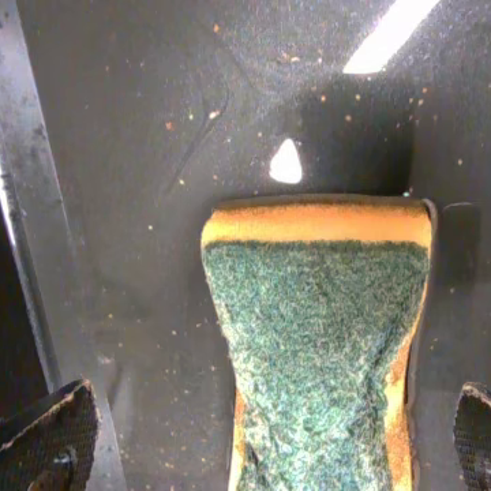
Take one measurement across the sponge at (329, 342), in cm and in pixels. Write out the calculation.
Actual size ≈ 4.4 cm
Opposite edges: (228, 342), (411, 342)
Size in the image = 411 − 228 = 183 px
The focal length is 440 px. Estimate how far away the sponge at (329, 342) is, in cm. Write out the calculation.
Distance from the camera = focal length × actual size / size in the image = 440 × 4.4 / 183 = 10.6 cm
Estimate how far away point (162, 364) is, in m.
0.145
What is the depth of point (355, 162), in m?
0.117
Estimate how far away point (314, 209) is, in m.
0.108
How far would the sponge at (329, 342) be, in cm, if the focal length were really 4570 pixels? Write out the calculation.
Distance from the camera = focal length × actual size / size in the image = 4570 × 4.4 / 183 = 109.9 cm
